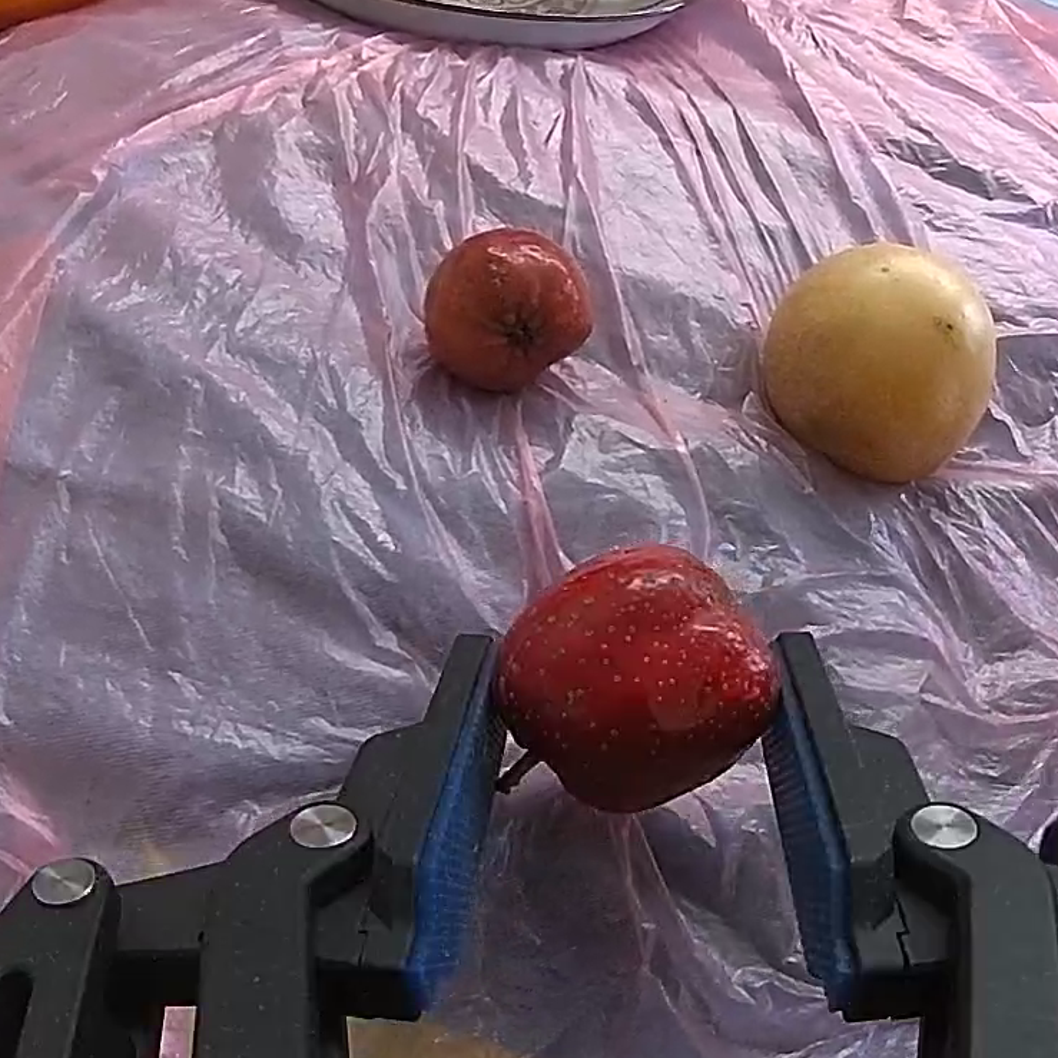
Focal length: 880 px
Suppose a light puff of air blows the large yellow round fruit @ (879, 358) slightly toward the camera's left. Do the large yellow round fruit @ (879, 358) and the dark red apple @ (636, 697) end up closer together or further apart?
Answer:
closer together
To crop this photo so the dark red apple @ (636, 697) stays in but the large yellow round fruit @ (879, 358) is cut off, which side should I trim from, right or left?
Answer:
right
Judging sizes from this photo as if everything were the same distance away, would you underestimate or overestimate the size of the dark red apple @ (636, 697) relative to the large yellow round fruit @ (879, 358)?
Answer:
overestimate
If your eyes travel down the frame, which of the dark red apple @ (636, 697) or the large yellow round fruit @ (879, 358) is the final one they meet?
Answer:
the dark red apple
